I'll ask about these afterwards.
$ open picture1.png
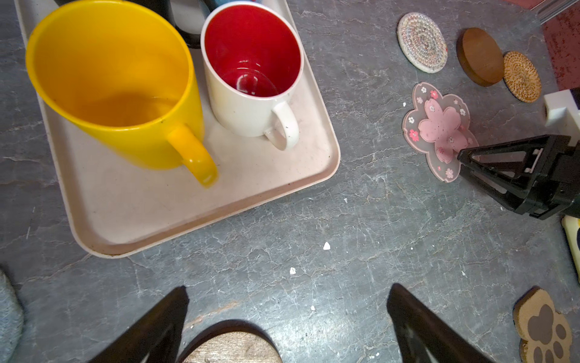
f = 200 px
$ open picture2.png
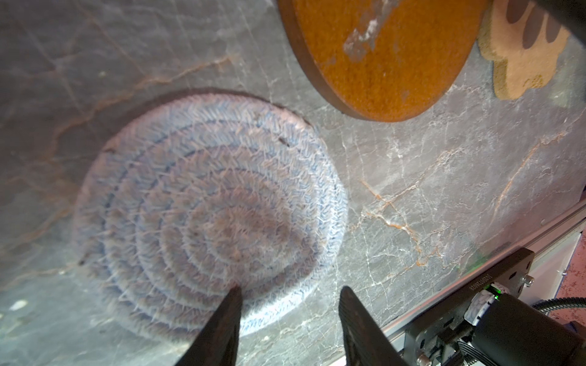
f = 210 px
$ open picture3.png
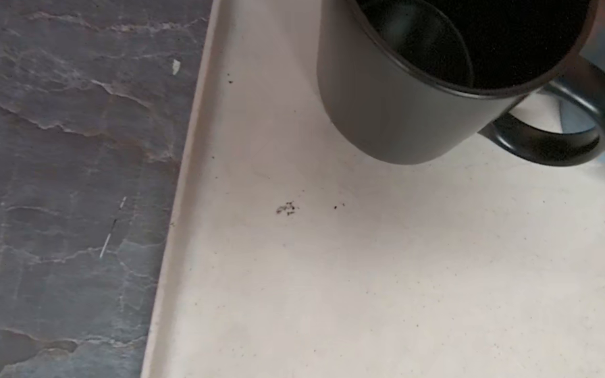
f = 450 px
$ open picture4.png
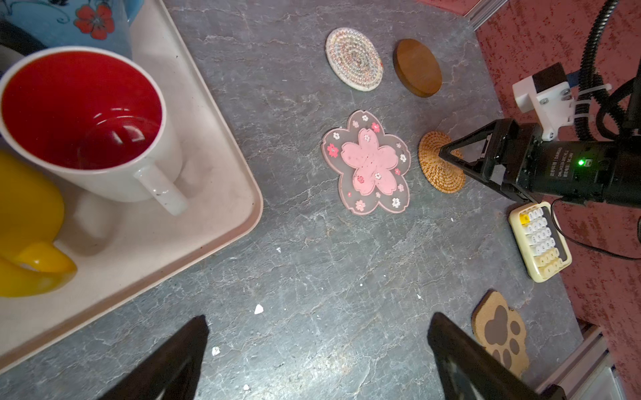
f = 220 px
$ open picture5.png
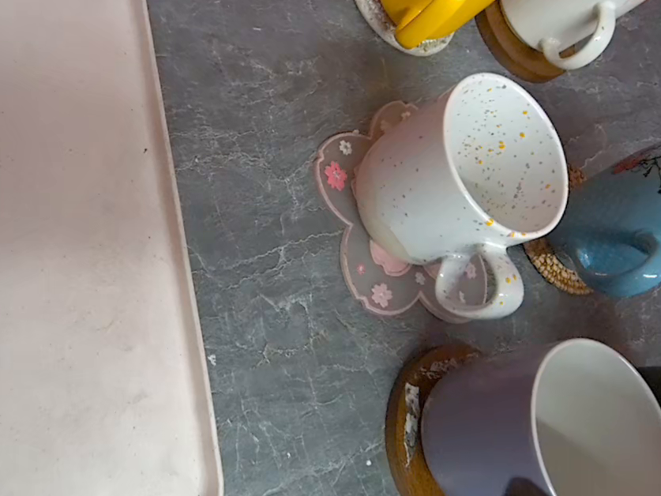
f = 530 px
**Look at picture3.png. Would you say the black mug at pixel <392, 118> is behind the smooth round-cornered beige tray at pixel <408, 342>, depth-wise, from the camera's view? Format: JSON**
{"result": false}

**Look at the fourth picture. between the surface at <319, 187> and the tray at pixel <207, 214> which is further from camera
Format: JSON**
{"result": "surface at <319, 187>"}

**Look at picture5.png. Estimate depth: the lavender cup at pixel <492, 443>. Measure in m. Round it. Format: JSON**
{"result_m": 0.29}

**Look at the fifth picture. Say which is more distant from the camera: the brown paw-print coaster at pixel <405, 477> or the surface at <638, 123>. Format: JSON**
{"result": "surface at <638, 123>"}

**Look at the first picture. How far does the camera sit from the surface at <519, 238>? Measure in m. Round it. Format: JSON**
{"result_m": 0.34}

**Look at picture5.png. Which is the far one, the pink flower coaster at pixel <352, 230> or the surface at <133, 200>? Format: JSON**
{"result": "pink flower coaster at pixel <352, 230>"}

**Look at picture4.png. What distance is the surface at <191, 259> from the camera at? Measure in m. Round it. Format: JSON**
{"result_m": 0.21}

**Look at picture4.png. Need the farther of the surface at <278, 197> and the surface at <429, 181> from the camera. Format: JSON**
{"result": "surface at <429, 181>"}

